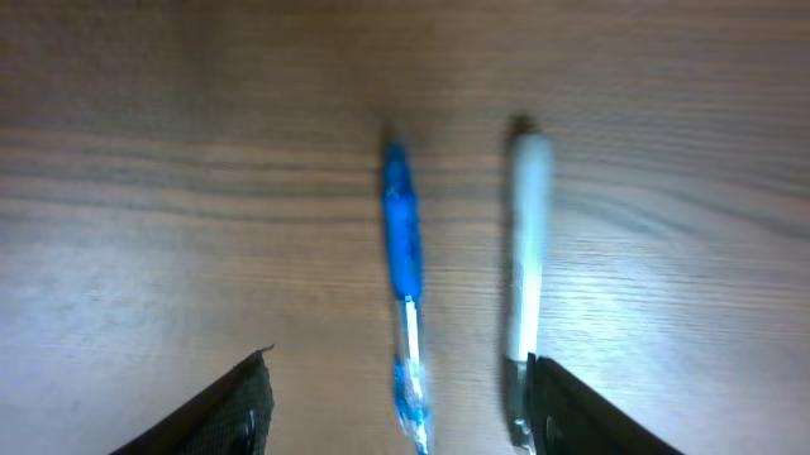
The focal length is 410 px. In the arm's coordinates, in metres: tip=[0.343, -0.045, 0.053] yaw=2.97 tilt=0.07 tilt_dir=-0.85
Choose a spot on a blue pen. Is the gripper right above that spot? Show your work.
Blue pen: at (403, 244)
Where the gripper would land: (410, 264)
Gap right in the image ≈ -0.002 m
Gap up in the image ≈ 0.008 m
Image right, in the arm's axes = (cos(yaw), sin(yaw)) = (cos(2.97), sin(2.97)) = (-0.985, 0.171)
Image up, in the arm's axes = (-sin(yaw), cos(yaw)) = (-0.171, -0.985)
Move = gap right × image right + gap up × image up = -0.002 × (-0.985, 0.171) + 0.008 × (-0.171, -0.985) = (0.001, -0.008) m
Goal = tip + move = (0.343, -0.045) + (0.001, -0.008) = (0.344, -0.053) m
Length of the move = √(0.001² + (-0.008)²) = 0.008 m
Lined up (within 0.02 m)? 0.008 < 0.02, so yes
